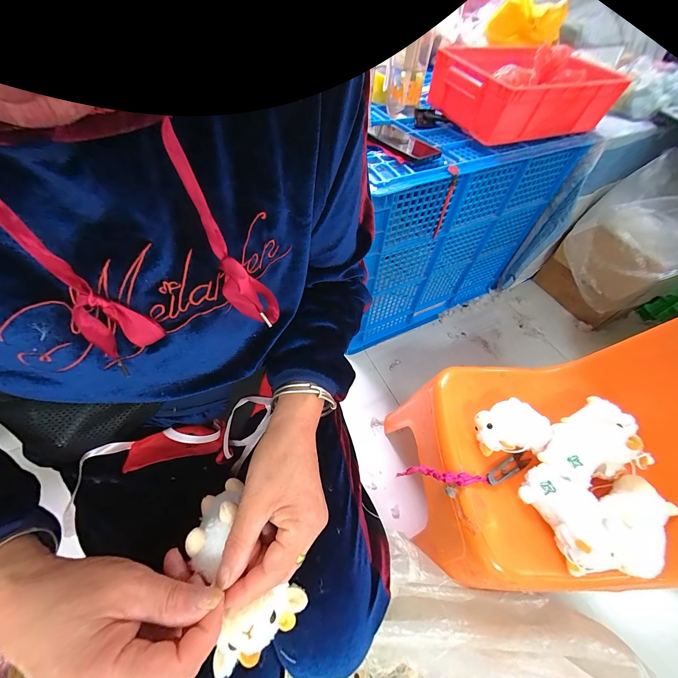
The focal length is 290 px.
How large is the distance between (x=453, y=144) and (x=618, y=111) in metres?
0.457

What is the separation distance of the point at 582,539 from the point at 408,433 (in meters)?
0.427

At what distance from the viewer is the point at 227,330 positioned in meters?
0.274

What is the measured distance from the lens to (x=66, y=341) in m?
0.207

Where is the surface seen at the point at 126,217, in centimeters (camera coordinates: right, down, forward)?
(-13.5, -7.7, 18.3)

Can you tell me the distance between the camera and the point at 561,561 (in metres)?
0.380

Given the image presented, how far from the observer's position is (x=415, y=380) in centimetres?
85.2

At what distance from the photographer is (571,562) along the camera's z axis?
366 millimetres

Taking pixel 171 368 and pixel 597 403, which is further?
pixel 597 403

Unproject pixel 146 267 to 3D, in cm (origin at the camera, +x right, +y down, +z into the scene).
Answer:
(-13.5, -5.0, 20.2)

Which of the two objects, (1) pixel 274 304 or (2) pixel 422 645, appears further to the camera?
(2) pixel 422 645

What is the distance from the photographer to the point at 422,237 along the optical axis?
65.7cm

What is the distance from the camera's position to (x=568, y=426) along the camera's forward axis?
0.454 meters

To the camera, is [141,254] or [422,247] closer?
[141,254]

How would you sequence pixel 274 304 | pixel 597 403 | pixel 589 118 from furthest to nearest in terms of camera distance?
pixel 589 118, pixel 597 403, pixel 274 304

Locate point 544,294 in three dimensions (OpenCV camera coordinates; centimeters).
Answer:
(78.5, -17.0, 109.9)

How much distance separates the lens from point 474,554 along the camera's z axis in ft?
1.273

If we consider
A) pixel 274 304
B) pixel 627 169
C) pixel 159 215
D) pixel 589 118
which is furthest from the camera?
pixel 627 169

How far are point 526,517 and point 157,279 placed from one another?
0.545 meters

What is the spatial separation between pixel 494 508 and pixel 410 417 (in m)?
0.234

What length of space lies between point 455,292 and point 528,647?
807 mm

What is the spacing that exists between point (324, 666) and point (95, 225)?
0.367m

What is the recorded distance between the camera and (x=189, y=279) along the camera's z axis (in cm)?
22.5
